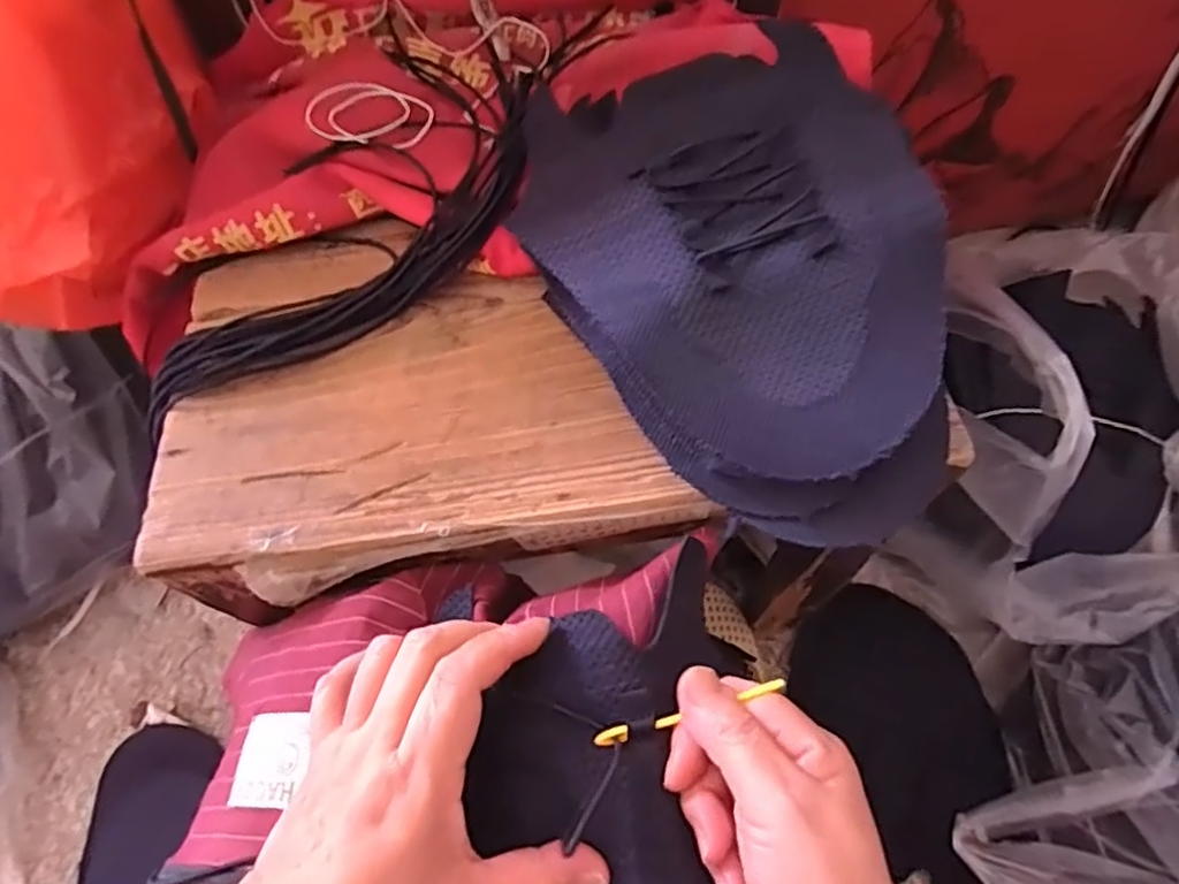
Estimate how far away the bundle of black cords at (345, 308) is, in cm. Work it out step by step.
Endpoints: (444, 81), (155, 445)
Actual size ≈ 27.2 cm
Apparent size = √((444 − 155)² + (445 − 81)²) = 465 px
Focal length ≈ 710 px
Distance = focal length × actual size / apparent size = 710 × 27.2 / 465 = 41.5 cm
